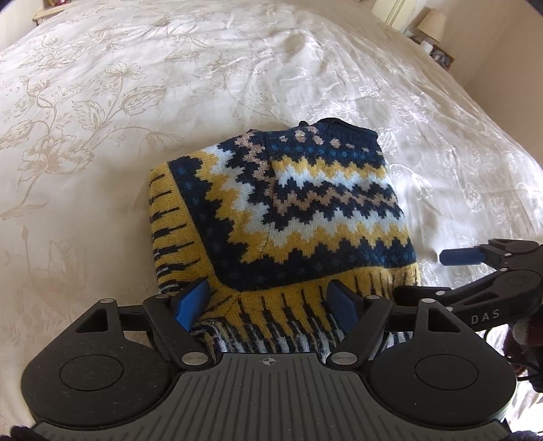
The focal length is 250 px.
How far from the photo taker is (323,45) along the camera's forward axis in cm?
47.1

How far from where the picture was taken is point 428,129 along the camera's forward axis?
0.365m

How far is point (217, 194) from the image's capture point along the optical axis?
17.4 cm

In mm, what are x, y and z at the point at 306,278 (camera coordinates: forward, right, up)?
(164, 26, -34)

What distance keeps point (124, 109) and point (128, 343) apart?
0.804 feet

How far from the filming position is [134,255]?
0.152 m

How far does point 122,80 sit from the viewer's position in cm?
23.5

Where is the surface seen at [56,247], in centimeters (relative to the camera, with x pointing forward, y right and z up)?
(13.3, -15.2, -1.5)

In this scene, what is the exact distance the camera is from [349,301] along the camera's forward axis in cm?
10.7

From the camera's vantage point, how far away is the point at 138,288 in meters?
0.143

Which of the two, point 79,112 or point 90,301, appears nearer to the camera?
point 90,301

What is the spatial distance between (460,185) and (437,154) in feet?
0.206

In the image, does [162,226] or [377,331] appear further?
[162,226]

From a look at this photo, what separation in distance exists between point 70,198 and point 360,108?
14.83 inches

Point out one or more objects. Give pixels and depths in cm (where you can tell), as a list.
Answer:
- small knitted sweater (305,210)
- cream bedspread (169,84): 24.8 cm

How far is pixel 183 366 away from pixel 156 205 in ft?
0.438

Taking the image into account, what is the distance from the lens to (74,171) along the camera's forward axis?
16.8cm

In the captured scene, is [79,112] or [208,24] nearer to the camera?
[79,112]
